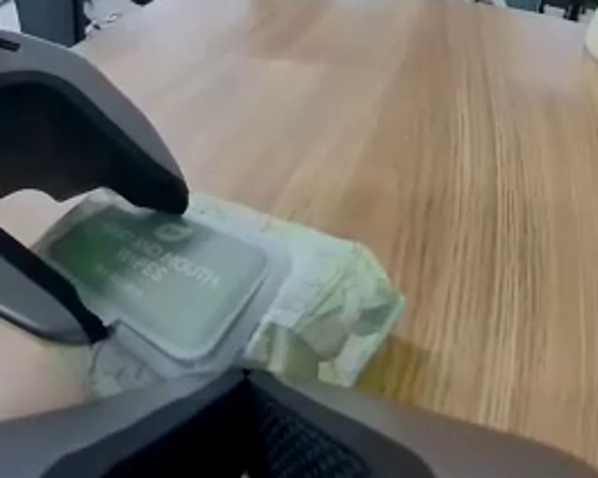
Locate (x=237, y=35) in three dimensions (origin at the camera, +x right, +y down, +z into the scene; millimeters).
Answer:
(-82, -292, 436)

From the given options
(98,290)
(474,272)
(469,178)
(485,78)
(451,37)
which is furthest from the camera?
(451,37)

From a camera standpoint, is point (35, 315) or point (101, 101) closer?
point (35, 315)

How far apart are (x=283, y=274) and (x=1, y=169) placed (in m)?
0.141

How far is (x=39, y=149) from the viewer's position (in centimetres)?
12.7

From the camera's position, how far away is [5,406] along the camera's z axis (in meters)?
0.148

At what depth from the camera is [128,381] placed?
0.357 ft

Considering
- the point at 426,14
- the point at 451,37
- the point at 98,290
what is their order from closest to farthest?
the point at 98,290 → the point at 451,37 → the point at 426,14

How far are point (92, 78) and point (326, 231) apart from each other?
155mm

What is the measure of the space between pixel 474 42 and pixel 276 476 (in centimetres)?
47.1

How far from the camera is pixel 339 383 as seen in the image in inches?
5.12

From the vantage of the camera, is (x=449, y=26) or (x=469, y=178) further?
(x=449, y=26)

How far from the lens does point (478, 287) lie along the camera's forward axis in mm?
184

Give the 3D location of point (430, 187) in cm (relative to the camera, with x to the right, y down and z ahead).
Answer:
(9.1, -3.4, 23.1)

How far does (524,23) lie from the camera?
0.404 meters

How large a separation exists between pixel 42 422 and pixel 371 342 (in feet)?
0.399

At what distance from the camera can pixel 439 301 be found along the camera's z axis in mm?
182

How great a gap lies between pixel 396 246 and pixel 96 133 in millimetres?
171

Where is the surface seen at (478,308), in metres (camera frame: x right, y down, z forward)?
(0.096, 0.038, 0.177)

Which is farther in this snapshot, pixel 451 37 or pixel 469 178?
pixel 451 37

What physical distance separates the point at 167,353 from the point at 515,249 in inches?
7.79

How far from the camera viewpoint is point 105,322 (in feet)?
0.365

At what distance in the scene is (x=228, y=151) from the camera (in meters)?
0.271
